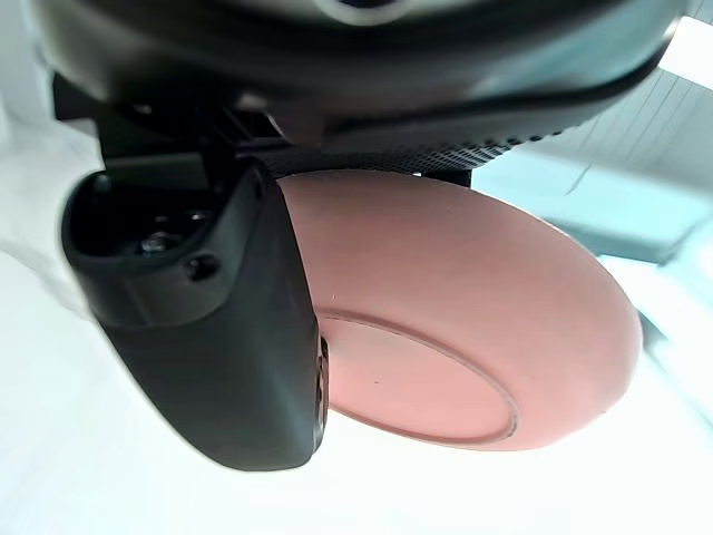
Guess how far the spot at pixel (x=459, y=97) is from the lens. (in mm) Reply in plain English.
The estimated depth of the spot at pixel (x=459, y=97) from the camera is 48 millimetres.

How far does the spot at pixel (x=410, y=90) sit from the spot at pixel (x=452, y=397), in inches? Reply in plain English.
The distance of the spot at pixel (x=452, y=397) from the spot at pixel (x=410, y=90) is about 6 inches.

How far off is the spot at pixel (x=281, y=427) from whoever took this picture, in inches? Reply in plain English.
In this image, the depth of the spot at pixel (x=281, y=427) is roughly 3 inches.

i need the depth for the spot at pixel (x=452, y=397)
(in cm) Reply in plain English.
Relative to the camera, the spot at pixel (x=452, y=397) sits at a depth of 16 centimetres.

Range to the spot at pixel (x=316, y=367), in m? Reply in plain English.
The estimated depth of the spot at pixel (x=316, y=367) from the camera is 0.09 metres.

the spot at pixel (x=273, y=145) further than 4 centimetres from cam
yes

